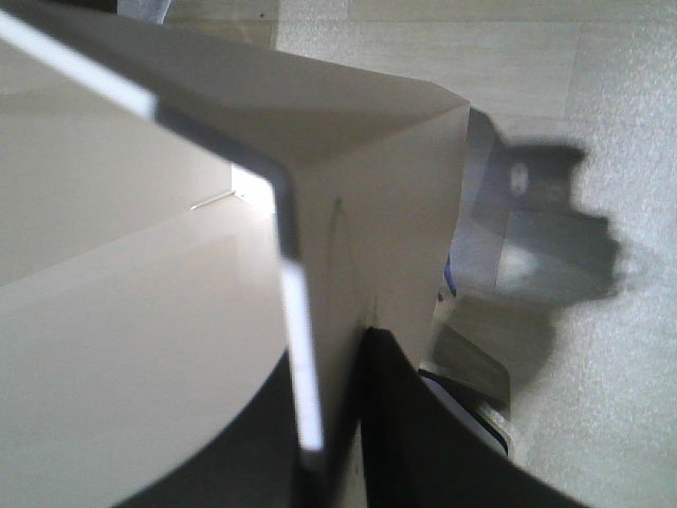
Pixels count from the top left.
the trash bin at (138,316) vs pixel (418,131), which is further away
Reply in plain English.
The trash bin at (138,316), by depth.
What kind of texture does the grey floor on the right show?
Fine speckles
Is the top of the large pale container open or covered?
Open
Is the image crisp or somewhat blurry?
Somewhat blurry
